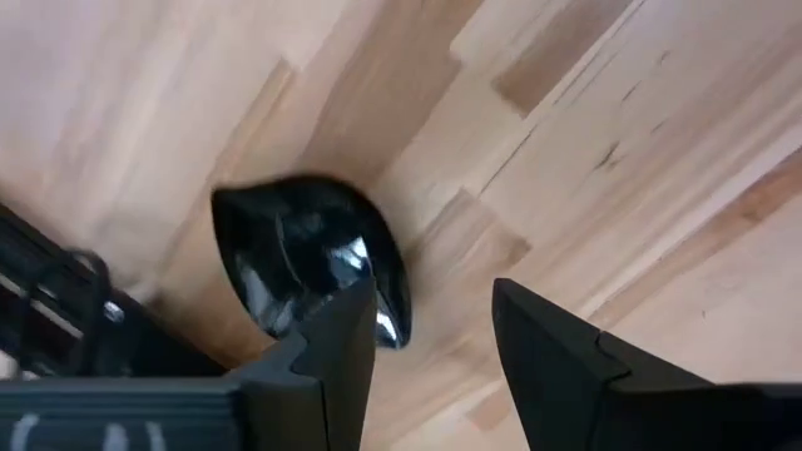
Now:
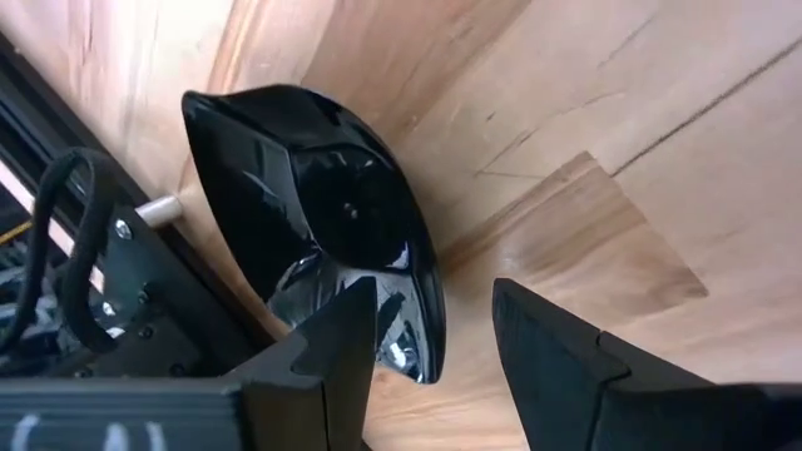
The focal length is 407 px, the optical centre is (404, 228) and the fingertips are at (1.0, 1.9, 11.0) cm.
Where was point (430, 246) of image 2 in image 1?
[394, 254]
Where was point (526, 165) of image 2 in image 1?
[431, 208]
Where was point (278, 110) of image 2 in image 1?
[292, 193]
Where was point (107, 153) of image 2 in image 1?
[86, 255]
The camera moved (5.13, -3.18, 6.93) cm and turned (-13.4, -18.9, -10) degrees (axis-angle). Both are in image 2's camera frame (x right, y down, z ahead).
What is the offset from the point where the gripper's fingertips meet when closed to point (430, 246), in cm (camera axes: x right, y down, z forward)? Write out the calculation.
Same point in image 1: (394, 254)
Lens distortion: small
With the camera's turn undone = (394, 254) rotated by (13.4, 18.9, 10) degrees = (537, 167)
Shift in x = 537 - 430 = 107 px
Pixels from centre = 537 - 404 = 133 px
Depth = (focal length × move right - pixels from centre × move ahead) / shift = (407 × 5.13 - 133 × 6.93) / 107 = (2087.91 - 921.69) / 107 = 1166.22 / 107 = 10.9 cm
Right of the camera = (x - centre x) × depth / focal length = (430 - 404) × 10.9 / 407 = 0.7 cm
Down from the camera = (y - centre y) × depth / focal length = (246 - 228) × 10.9 / 407 = 0.5 cm
Offset = (right, down, depth) - fingertips = (0.7, 0.5, 10.9) - (1.0, 1.9, 11.0) = (-0.3, -1.4, -0.1) cm
Would the fingertips close on that exact spot? maybe
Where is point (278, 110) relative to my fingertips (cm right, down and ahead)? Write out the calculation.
Same point in image 1: (292, 193)
Lens distortion: small
With the camera's turn undone = (292, 193) rotated by (13.4, 18.9, 10) degrees = (443, 88)
Shift in x = 443 - 278 = 165 px
Pixels from centre = 443 - 404 = 39 px
Depth = (focal length × move right - pixels from centre × move ahead) / shift = (407 × 5.13 - 39 × 6.93) / 165 = (2087.91 - 270.27) / 165 = 1817.64 / 165 = 11.0 cm
Right of the camera = (x - centre x) × depth / focal length = (278 - 404) × 11.0 / 407 = -3.4 cm
Down from the camera = (y - centre y) × depth / focal length = (110 - 228) × 11.0 / 407 = -3.2 cm
Offset = (right, down, depth) - fingertips = (-3.4, -3.2, 11.0) - (1.0, 1.9, 11.0) = (-4.4, -5.1, 0.0) cm
Would the fingertips close on that exact spot? no
